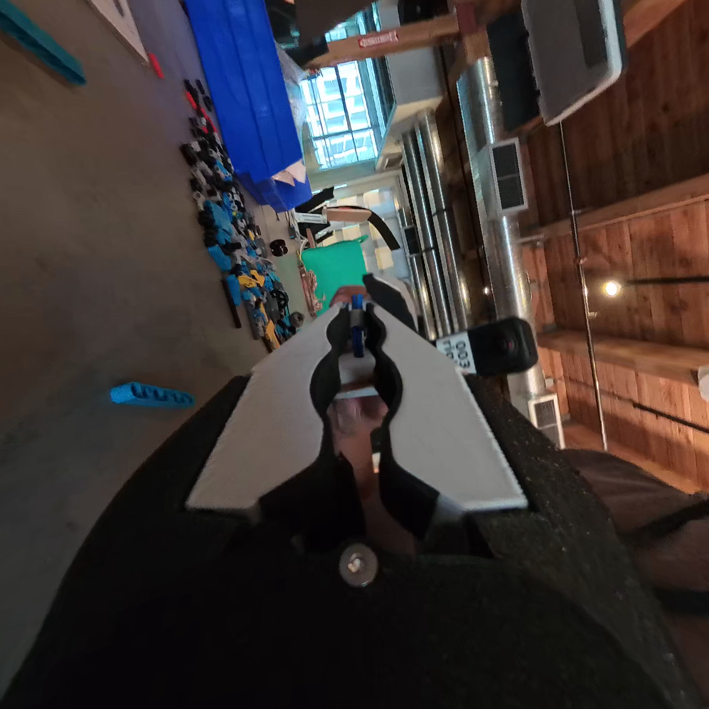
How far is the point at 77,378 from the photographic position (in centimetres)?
13.1

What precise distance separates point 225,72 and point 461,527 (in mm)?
595

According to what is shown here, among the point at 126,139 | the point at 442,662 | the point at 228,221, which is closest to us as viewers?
the point at 442,662

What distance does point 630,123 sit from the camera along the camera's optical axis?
8.538 ft

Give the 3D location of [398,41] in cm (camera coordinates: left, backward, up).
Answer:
(-47.8, -352.3, 333.1)

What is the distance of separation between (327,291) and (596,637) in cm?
148.0

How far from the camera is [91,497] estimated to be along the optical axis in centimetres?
12.5

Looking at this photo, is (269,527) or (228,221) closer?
(269,527)

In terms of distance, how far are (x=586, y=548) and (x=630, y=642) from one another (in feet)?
0.04

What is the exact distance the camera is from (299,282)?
1.09 metres

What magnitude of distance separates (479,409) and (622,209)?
10.927ft

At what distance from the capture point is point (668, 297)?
2756 mm

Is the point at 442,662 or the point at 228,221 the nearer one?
the point at 442,662

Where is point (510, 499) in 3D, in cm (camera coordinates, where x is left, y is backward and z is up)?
(-2.9, -6.5, -2.7)

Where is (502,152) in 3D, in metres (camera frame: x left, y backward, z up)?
(-1.429, -3.214, 1.950)

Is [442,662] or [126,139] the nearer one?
[442,662]

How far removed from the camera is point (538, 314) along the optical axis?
14.103 feet

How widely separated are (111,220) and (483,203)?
13.188ft

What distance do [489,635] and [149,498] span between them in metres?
0.06

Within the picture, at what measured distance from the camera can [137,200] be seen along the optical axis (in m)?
0.20

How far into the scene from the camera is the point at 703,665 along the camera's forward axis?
17.2 centimetres

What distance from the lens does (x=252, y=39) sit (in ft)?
1.44

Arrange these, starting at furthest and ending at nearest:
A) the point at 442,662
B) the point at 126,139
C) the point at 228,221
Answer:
1. the point at 228,221
2. the point at 126,139
3. the point at 442,662
